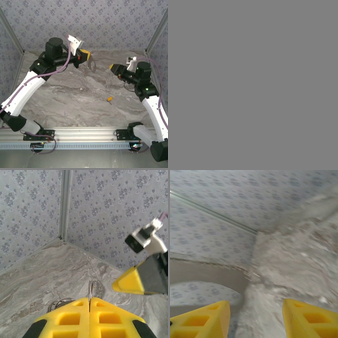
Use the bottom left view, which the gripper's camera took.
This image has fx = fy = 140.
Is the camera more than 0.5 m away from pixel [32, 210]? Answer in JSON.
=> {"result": true}
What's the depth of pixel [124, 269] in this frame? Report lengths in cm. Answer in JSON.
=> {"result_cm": 81.5}
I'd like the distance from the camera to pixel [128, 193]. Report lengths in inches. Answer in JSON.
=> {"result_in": 23.5}
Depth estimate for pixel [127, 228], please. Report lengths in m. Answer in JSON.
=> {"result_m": 0.680}
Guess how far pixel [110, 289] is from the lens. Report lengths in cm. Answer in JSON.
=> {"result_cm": 63.7}
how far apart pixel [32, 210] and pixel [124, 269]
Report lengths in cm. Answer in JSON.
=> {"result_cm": 58.7}
